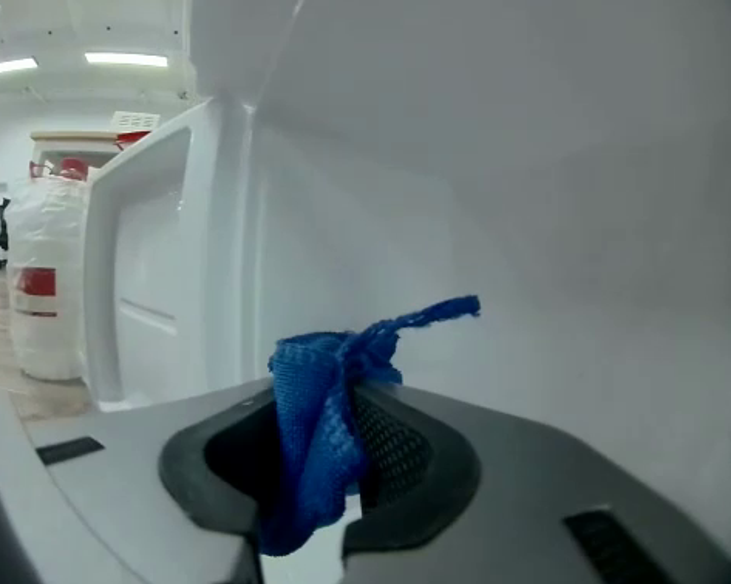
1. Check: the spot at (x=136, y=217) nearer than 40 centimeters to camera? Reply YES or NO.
YES
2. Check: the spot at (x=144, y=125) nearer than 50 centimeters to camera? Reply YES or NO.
NO
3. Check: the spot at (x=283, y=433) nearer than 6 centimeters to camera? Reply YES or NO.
NO
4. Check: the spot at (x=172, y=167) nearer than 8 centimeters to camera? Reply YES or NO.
NO
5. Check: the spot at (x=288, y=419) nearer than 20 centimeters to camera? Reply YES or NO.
YES
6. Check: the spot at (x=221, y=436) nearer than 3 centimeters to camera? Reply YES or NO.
NO
